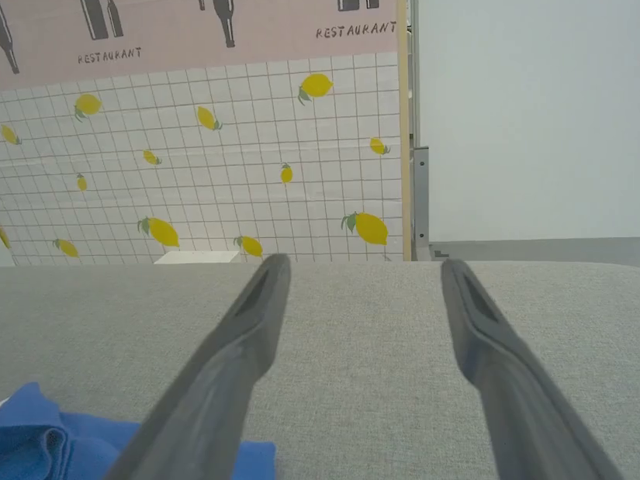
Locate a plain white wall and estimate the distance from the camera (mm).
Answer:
[631, 94], 890 mm

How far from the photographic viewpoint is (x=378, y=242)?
1007 millimetres

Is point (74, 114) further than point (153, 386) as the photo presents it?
Yes

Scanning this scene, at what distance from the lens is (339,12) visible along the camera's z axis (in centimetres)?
80.2

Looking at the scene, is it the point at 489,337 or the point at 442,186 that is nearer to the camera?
the point at 489,337

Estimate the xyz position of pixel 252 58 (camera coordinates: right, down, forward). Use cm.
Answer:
(-15.2, -41.5, 88.1)

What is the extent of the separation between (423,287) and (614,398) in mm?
198

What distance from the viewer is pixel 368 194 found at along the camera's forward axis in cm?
95.9

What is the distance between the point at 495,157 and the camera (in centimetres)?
102.6

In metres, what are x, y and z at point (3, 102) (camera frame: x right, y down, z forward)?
(-0.845, -0.368, 1.059)

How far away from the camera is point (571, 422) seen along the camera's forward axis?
57 millimetres

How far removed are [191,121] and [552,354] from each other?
0.931 metres

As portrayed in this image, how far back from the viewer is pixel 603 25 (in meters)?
0.845

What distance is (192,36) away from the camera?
2.907 ft

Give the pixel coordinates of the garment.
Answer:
[33, 450]

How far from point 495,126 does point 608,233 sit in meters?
0.473

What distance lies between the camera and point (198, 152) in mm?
1007

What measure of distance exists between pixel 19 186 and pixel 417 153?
1159 millimetres

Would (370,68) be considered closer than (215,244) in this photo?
Yes
